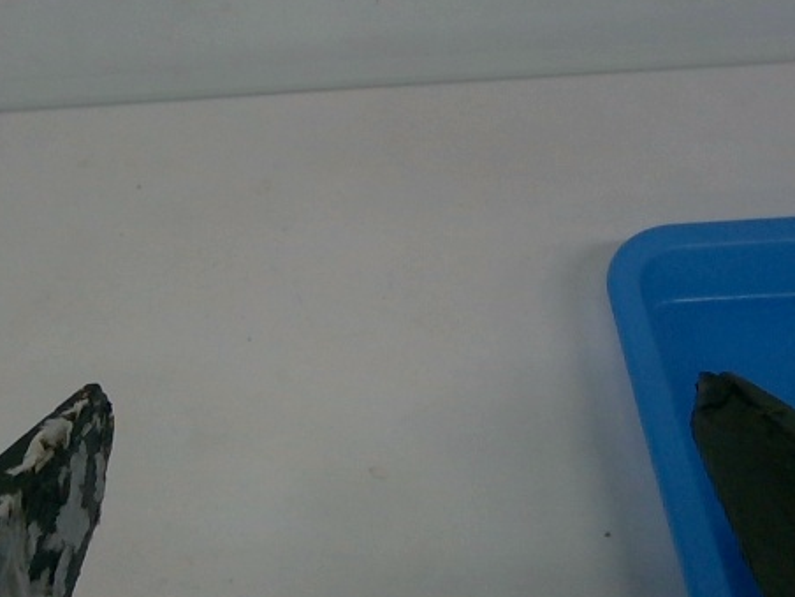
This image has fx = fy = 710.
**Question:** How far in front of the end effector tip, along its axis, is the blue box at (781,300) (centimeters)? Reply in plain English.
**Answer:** Only counting the approach direction, the blue box at (781,300) is forward of the fingertip plane by 18.7 cm.

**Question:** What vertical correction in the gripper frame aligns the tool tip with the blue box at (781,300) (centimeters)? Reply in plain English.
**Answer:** The TCP, moving up or down in gripper coordinates to center on the blue box at (781,300), needs to go 11.2 cm down.

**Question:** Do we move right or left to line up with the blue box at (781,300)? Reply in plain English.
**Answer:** Relative to the gripper, the blue box at (781,300) is on the right.

